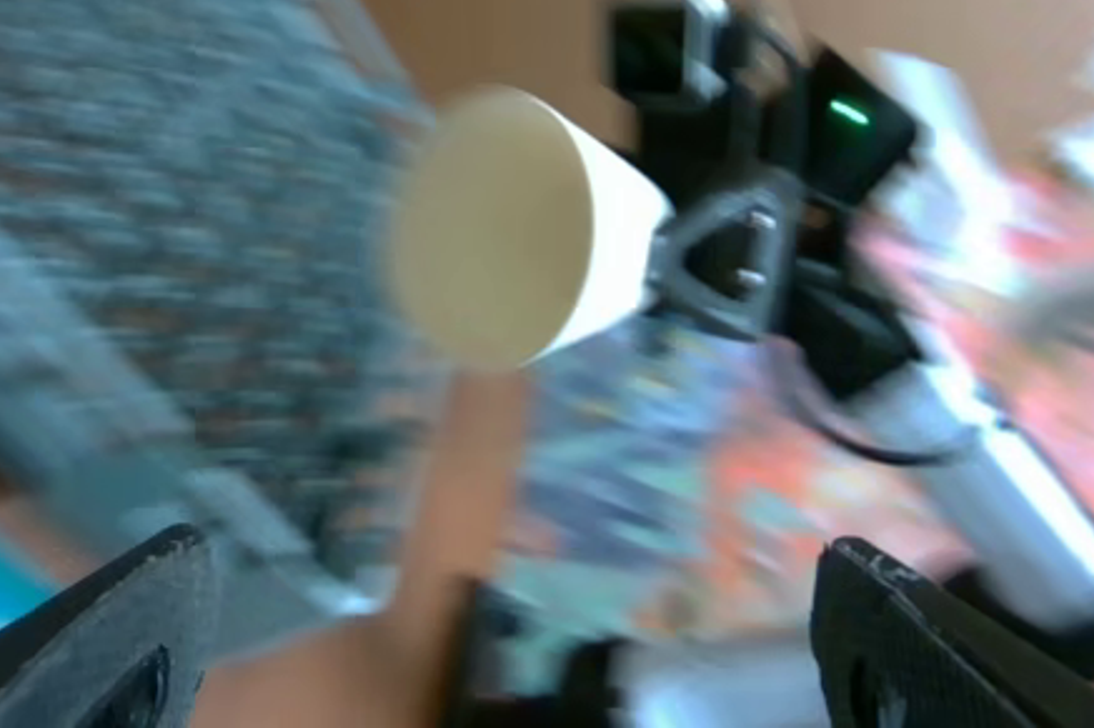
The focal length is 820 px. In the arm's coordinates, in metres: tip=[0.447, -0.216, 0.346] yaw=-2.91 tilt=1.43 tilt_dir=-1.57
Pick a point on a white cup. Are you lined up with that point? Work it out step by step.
White cup: pixel (529, 213)
Going straight down, the gripper lands: left of the image
Offset right in the image: about 0.041 m
Offset up in the image: about 0.130 m
Image right, in the arm's axes = (cos(yaw), sin(yaw)) = (cos(-2.91), sin(-2.91)) = (-0.973, -0.230)
Image up, in the arm's axes = (-sin(yaw), cos(yaw)) = (0.230, -0.973)
Move = offset right * image right + offset up * image up = 0.041 * (-0.973, -0.230) + 0.130 * (0.230, -0.973) = (-0.010, -0.136) m
Goal = tip + move = (0.447, -0.216) + (-0.010, -0.136) = (0.437, -0.352) m
Length of the move = sqrt((-0.010)^2 + (-0.136)^2) = 0.136 m
Lined up (within 0.02 m)? 0.136 >= 0.02, so no
